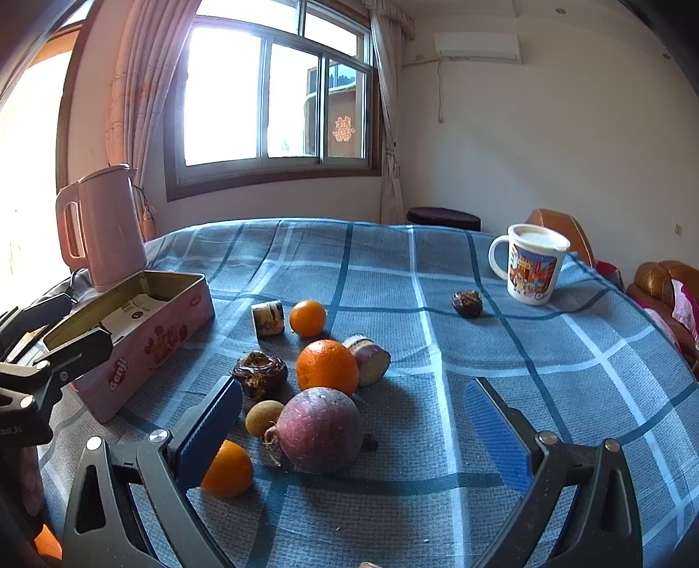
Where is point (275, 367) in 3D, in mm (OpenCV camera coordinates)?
(-58, 49, 190)

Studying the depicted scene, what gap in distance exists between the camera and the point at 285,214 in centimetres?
157.1

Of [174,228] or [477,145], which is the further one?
[477,145]

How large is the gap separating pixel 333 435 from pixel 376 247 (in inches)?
13.41

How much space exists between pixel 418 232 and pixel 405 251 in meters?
0.048

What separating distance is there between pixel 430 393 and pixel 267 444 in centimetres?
12.6

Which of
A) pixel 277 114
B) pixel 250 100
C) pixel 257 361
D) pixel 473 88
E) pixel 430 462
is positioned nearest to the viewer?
pixel 430 462

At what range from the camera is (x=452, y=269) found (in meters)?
0.398

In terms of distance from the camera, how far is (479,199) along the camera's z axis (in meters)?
2.086

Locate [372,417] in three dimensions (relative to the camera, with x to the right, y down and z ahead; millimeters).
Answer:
(14, 82, 176)

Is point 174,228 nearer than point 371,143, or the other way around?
point 174,228

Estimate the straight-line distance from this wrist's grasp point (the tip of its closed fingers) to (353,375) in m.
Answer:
0.045

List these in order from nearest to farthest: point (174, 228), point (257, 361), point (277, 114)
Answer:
point (257, 361) → point (174, 228) → point (277, 114)

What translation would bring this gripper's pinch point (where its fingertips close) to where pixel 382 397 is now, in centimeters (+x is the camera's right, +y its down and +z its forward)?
(2.1, 3.7, 6.3)

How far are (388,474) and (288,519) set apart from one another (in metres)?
0.064

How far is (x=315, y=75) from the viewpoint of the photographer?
1.418 meters

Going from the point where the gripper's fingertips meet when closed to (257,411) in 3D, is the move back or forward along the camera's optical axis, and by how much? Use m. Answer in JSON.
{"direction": "forward", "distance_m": 0.023}

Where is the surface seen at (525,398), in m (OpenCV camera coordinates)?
(0.146, 0.083, 0.182)

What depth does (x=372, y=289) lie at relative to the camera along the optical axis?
35.6cm

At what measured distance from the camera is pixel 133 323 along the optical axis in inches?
10.32

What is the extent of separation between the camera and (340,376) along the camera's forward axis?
0.555ft

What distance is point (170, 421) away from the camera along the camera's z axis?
0.153 metres

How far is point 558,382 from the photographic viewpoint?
19.0cm

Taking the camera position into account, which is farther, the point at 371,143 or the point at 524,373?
the point at 371,143

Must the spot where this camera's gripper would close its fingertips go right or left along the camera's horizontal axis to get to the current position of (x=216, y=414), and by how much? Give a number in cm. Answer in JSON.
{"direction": "left", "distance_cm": 5.1}

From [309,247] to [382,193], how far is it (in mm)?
2144

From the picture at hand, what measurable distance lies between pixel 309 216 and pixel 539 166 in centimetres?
193.4
